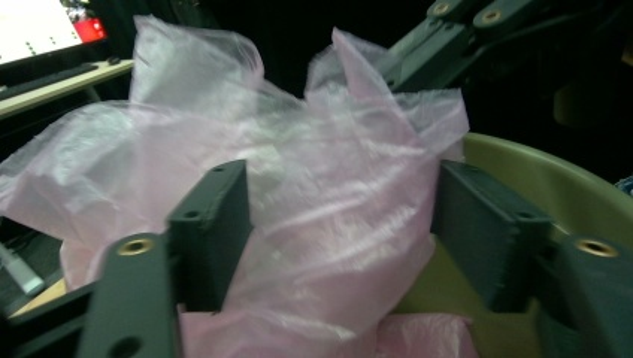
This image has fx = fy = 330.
- the surface at (x=378, y=246) depth value: 97 millimeters
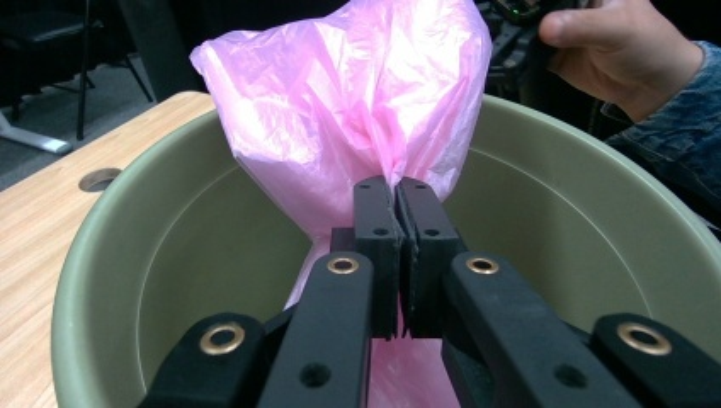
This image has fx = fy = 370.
- the surface at (x=201, y=247) depth value: 176 millimeters
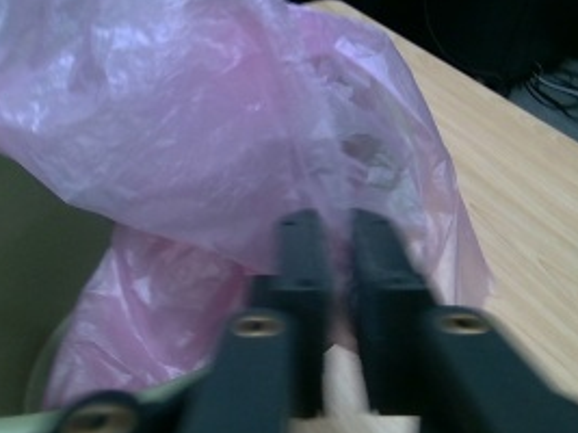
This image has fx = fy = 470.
- the surface at (x=507, y=356) depth value: 61 millimeters
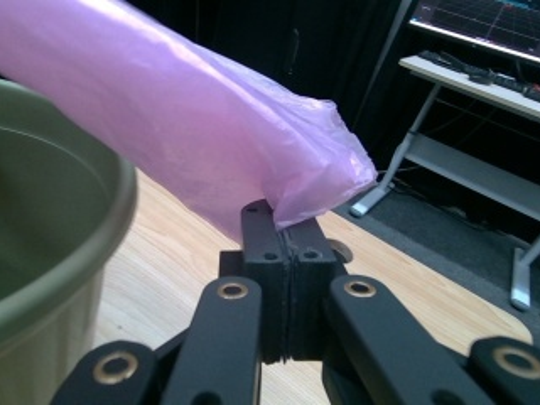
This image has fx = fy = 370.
- the surface at (x=154, y=164) depth value: 120 millimeters
